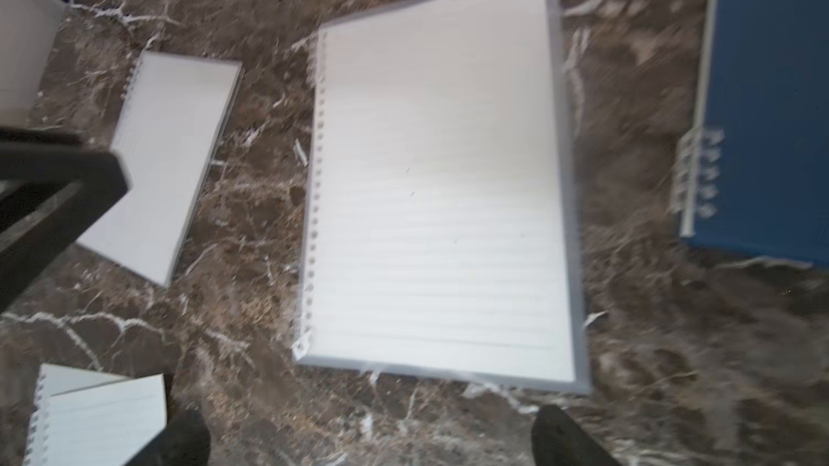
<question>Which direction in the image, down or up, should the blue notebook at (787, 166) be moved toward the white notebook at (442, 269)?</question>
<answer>down</answer>
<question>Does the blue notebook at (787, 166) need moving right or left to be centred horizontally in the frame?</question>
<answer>left</answer>
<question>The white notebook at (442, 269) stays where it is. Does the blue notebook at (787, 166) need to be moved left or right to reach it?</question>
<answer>left</answer>
